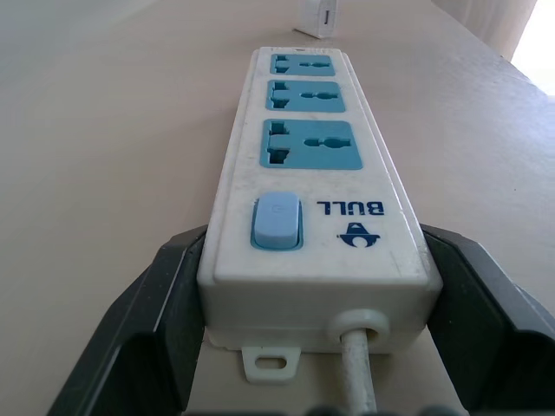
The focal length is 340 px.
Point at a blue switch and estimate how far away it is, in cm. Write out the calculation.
Pixel: (278, 208)
Edge pixels: (254, 219), (299, 222)
Apparent size = √((299 - 254)² + (222 - 219)²) = 45 px
Real size ≈ 1.1 cm
Depth = focal length · real size / apparent size = 340 · 1.1 / 45 = 8.3 cm
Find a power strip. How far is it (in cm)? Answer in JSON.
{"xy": [316, 255], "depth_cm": 8.1}
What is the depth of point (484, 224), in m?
0.142
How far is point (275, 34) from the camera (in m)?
0.343
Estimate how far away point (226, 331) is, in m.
0.089
